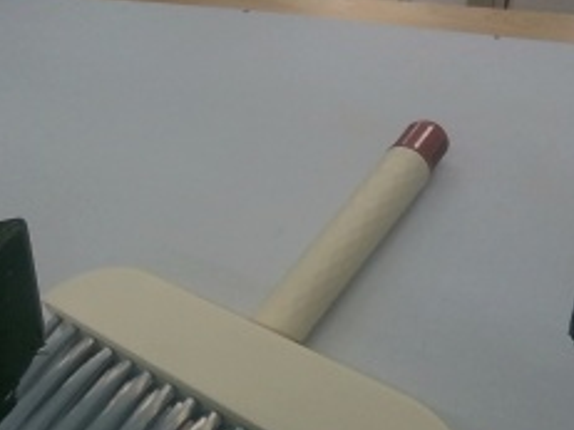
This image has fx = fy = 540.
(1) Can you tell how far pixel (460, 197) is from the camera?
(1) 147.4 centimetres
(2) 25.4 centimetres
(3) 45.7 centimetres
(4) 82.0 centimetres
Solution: 2
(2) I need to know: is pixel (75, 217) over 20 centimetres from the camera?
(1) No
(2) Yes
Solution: 2
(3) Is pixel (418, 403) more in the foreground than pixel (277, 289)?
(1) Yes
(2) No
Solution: 1
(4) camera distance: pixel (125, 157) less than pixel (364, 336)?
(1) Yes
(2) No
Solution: 2
